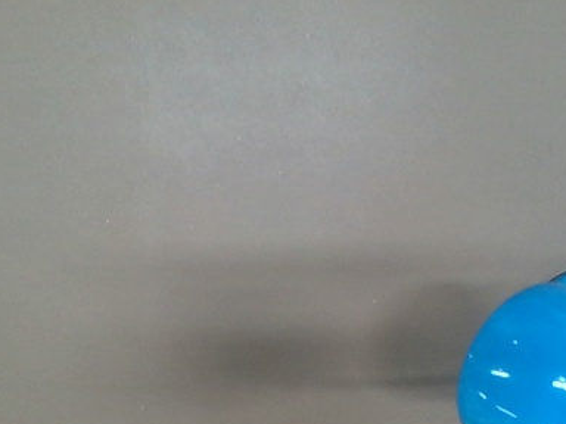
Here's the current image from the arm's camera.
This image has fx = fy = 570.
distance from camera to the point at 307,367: 55.7 centimeters.
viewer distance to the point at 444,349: 55.7 centimeters.
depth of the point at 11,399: 55.7 centimeters.
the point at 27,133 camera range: 53.5 centimeters.
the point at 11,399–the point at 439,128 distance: 49.9 centimeters.
